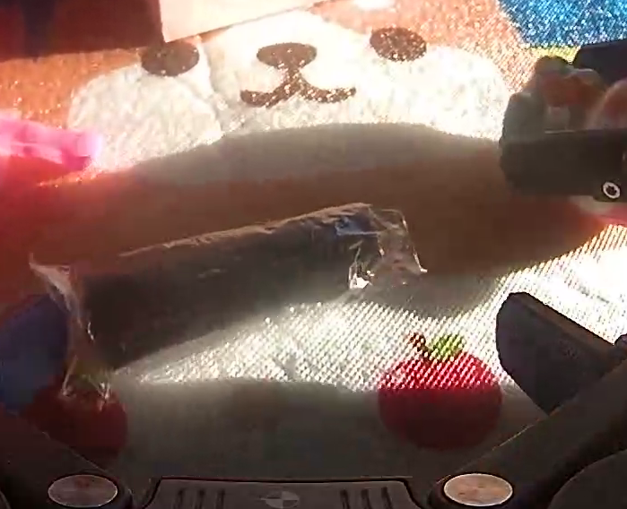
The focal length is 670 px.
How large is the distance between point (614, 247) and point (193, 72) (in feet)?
0.506

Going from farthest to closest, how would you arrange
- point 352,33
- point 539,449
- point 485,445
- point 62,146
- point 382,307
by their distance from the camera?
point 352,33 → point 62,146 → point 382,307 → point 485,445 → point 539,449

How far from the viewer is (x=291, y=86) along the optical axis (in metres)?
0.227

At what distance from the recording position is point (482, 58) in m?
0.242

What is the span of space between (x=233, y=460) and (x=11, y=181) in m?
0.113

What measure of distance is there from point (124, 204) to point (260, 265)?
62 millimetres

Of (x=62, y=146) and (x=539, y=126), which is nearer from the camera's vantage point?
(x=539, y=126)

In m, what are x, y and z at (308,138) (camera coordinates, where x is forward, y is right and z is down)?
(0.211, -0.002, -0.037)

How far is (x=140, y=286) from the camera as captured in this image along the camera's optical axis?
0.457ft

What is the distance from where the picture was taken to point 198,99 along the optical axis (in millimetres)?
221

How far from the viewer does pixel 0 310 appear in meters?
0.167

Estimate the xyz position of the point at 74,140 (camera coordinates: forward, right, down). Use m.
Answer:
(0.204, -0.077, -0.035)

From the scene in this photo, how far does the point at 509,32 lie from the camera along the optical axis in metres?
0.254

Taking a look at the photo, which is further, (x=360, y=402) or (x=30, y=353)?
(x=360, y=402)

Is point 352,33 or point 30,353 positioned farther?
point 352,33

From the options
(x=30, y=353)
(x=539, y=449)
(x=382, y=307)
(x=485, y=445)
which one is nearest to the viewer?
(x=539, y=449)

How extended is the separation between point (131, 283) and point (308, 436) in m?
0.053

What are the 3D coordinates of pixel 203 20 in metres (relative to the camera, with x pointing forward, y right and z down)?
(0.240, -0.042, -0.088)

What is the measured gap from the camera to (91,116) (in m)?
0.214

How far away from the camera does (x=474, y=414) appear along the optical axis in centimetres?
15.6

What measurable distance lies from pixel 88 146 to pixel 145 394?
0.088m

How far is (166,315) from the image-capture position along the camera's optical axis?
14.2 centimetres

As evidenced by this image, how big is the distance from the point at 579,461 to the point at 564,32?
0.229 metres
